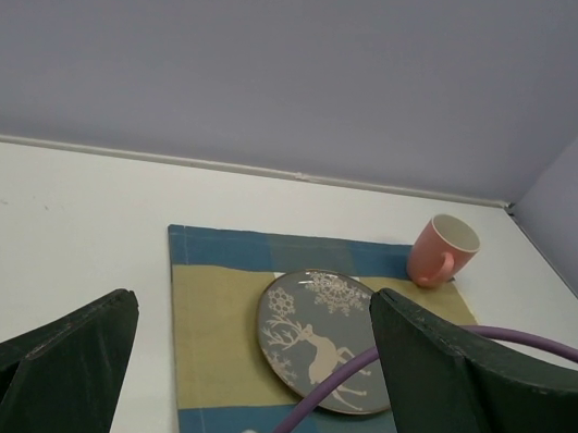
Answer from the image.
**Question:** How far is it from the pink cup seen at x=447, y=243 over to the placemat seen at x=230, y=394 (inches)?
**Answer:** About 14.4 in.

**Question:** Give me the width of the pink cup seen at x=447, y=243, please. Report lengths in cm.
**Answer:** About 7.4 cm.

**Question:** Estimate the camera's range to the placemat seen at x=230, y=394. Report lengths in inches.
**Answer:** About 17.7 in.

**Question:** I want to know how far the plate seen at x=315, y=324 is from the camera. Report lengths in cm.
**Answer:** About 54.9 cm.

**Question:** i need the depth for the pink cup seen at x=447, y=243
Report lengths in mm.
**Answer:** About 600 mm.

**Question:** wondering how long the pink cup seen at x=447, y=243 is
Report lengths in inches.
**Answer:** About 4.5 in.

